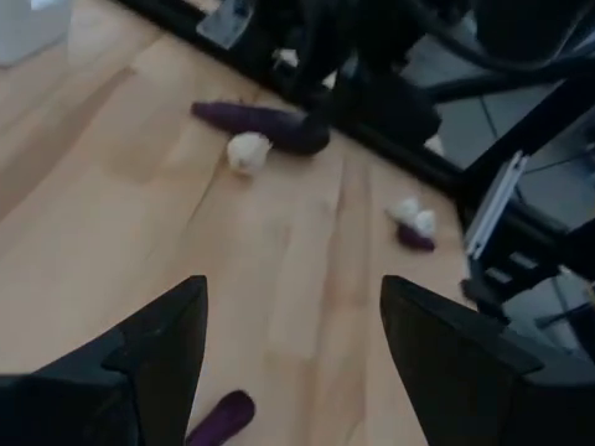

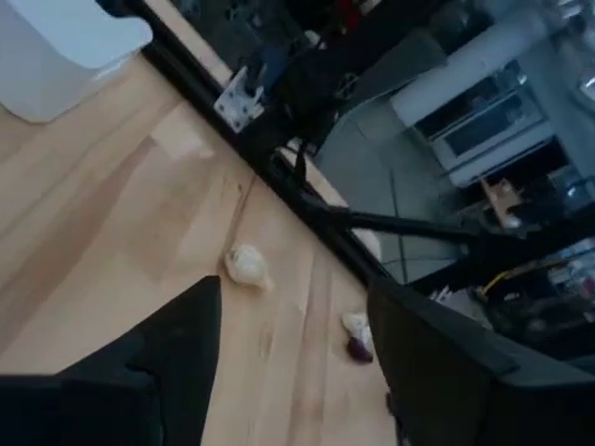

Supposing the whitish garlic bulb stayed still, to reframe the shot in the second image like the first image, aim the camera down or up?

down

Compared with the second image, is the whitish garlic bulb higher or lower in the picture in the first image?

higher

